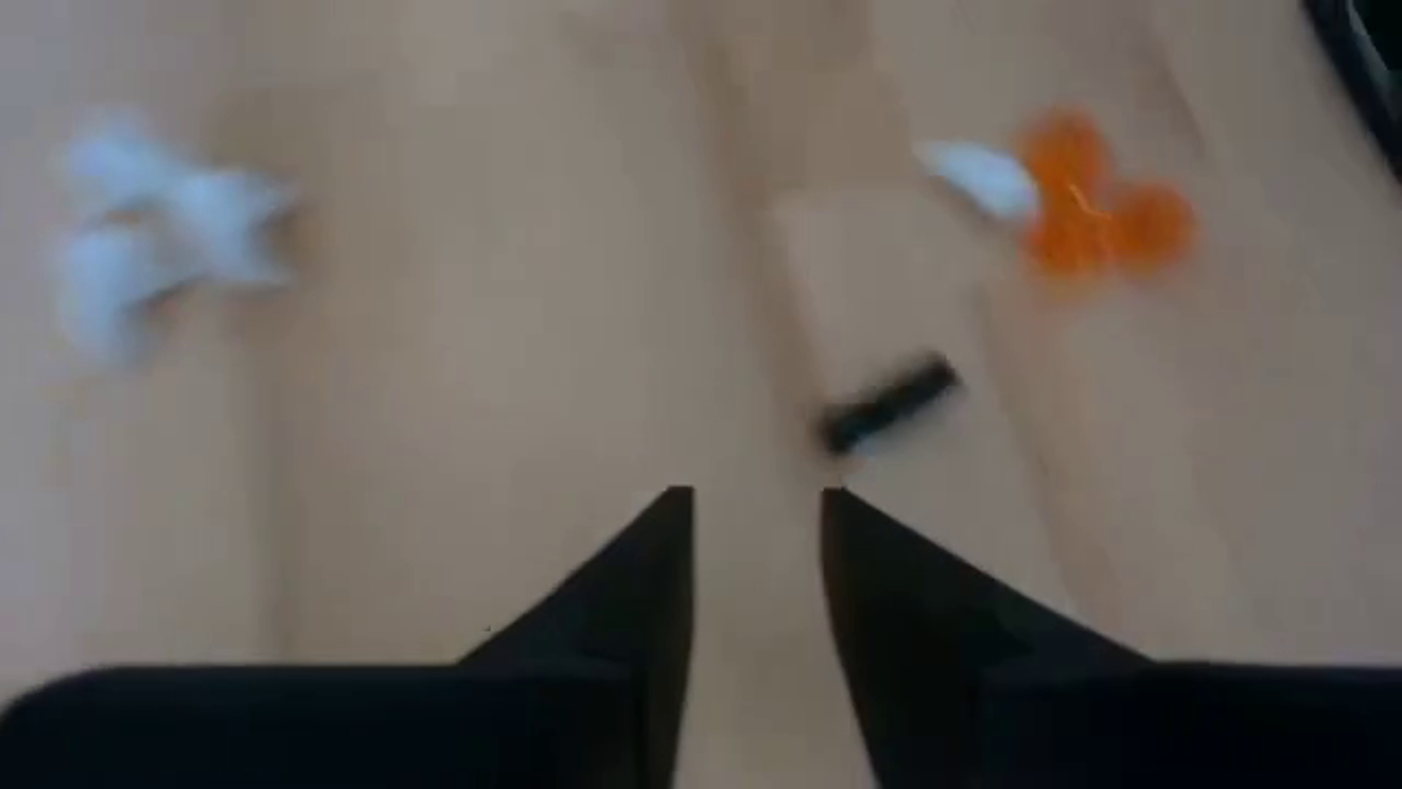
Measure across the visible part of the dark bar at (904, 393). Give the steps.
Actual span ~ 4.2 cm
Endpoints: (819, 440), (954, 366)
Span in the image = sqrt((954 - 819)**2 + (440 - 366)**2) = 154 px
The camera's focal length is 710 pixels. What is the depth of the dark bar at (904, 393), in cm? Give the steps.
Distance = focal length * actual span / span in the image = 710 * 4.2 / 154 = 19.4 cm
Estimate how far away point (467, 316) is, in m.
0.181
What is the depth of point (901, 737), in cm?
7.5
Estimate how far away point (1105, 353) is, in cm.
19.6
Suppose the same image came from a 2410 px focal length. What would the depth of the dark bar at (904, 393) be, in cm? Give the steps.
Distance = focal length * actual span / span in the image = 2410 * 4.2 / 154 = 65.7 cm
